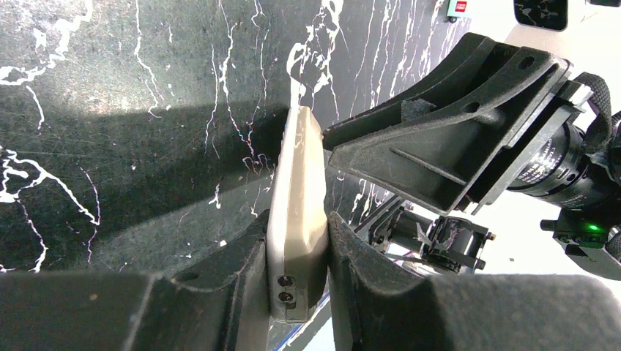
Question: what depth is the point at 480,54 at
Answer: 195 millimetres

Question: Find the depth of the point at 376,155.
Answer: 178 millimetres

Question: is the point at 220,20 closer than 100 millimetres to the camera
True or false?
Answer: False

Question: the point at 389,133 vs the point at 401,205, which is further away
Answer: The point at 401,205

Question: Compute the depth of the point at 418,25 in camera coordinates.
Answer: 357 millimetres

